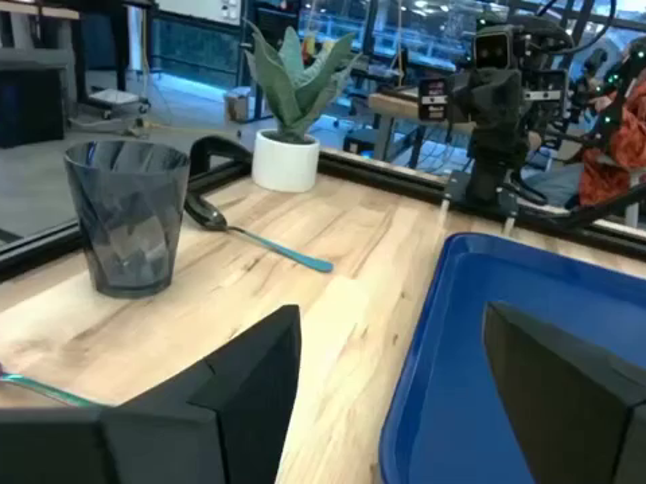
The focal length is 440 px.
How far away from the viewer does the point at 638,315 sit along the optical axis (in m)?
0.48

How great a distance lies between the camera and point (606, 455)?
0.06 meters

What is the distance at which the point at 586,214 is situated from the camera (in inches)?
26.28

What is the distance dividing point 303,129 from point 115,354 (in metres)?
0.43

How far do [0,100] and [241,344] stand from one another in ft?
11.85

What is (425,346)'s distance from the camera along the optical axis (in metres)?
0.34

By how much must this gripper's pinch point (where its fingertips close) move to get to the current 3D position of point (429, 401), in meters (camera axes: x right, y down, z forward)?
(0.061, 0.097, 0.205)

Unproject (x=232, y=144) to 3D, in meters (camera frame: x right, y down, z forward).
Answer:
(-0.141, -0.153, 0.697)

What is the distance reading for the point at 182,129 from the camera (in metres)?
4.04

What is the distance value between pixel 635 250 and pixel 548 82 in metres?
0.34

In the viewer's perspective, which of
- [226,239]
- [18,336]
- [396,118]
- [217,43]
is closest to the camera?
[18,336]

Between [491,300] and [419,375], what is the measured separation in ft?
0.62

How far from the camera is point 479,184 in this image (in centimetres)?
69.8

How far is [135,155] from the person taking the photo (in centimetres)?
38.7

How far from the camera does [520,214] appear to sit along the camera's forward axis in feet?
2.29

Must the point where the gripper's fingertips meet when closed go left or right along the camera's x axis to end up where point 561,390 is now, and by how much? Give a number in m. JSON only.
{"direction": "right", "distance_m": 0.023}

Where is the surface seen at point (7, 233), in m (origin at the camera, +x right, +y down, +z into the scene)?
(-1.489, -0.041, 2.146)

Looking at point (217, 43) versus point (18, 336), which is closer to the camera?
point (18, 336)

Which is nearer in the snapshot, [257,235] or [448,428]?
[448,428]

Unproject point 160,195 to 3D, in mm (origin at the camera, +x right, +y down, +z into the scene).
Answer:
(-125, -36, 346)

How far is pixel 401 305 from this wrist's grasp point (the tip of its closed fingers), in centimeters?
33.0

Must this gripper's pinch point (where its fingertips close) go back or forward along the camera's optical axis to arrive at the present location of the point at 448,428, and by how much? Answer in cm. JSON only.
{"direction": "forward", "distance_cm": 18.4}

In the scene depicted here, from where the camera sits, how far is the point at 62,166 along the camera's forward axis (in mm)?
3001

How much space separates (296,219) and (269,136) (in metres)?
0.17

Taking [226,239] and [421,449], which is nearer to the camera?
[421,449]

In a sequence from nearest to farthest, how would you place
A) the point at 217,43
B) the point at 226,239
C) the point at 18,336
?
the point at 18,336
the point at 226,239
the point at 217,43

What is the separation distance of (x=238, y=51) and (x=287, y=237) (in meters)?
4.91
